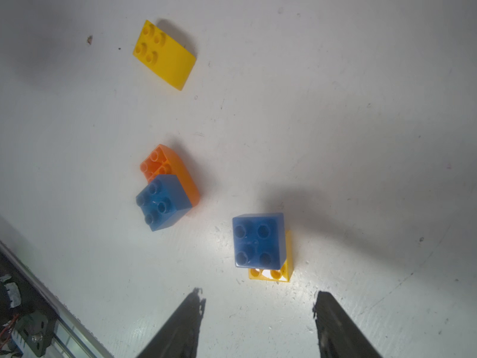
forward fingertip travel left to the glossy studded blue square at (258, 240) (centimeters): 3
